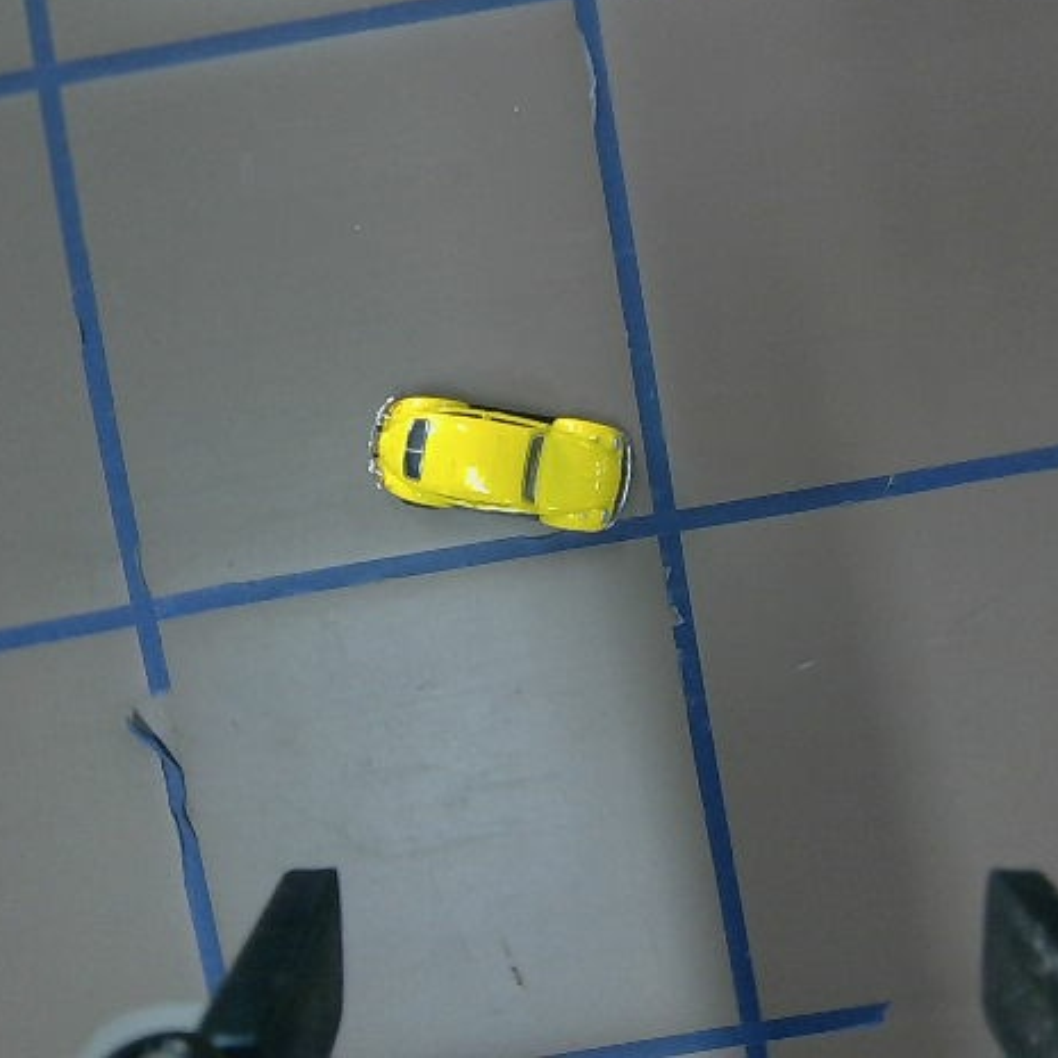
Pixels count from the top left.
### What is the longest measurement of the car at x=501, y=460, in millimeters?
114 mm

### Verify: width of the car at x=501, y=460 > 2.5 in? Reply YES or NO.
NO

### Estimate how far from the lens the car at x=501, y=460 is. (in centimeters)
43.9 cm

